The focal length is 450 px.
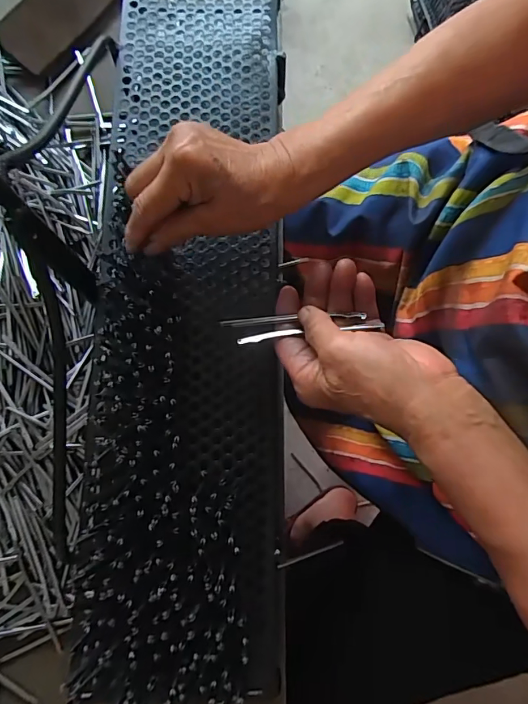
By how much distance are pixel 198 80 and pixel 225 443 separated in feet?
1.039

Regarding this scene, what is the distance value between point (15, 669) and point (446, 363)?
0.453 meters

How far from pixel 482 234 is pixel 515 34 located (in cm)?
12.9

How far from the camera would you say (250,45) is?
39.4 centimetres

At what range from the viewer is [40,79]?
1.571ft

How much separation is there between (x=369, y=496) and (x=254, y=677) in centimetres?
20.0

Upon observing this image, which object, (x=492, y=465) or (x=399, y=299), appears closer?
(x=492, y=465)

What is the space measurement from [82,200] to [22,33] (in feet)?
0.703

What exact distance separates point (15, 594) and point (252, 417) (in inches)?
11.07

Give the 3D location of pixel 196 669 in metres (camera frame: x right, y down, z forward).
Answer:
(-0.042, 0.200, 0.302)

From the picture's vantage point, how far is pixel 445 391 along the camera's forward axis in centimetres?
26.3

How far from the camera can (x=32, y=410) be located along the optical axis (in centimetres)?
43.2

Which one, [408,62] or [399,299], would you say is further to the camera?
[399,299]

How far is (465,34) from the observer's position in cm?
27.8

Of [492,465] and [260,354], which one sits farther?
[260,354]

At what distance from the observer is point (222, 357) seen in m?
0.356

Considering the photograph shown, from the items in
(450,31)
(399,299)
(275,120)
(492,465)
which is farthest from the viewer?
(399,299)

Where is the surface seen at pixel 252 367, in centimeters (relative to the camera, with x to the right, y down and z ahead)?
(-0.9, 1.2, 35.9)

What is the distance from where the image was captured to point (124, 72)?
0.392m

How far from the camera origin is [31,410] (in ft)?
1.417

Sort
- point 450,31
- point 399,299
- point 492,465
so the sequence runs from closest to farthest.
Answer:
point 492,465 → point 450,31 → point 399,299

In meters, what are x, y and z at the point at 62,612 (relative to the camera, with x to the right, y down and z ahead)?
(-0.177, 0.227, 0.417)

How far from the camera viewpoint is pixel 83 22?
0.477 meters
